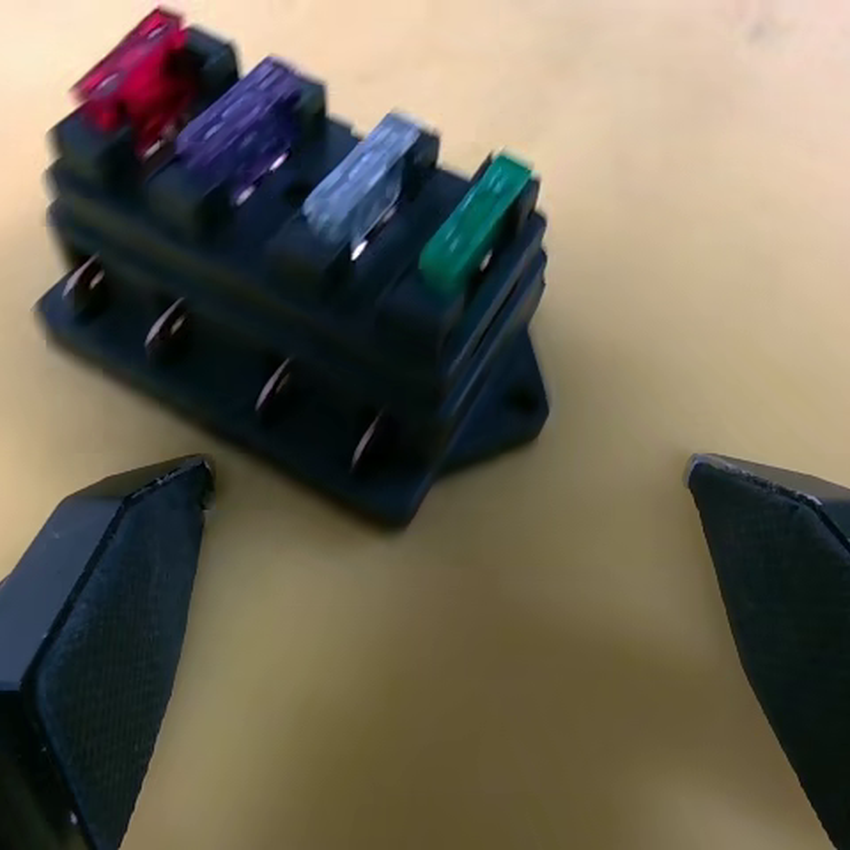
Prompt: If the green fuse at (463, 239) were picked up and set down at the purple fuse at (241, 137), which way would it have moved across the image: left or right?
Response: Left

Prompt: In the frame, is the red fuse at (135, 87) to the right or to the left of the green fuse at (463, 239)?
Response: Left

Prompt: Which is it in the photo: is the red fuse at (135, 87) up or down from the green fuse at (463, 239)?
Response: Up

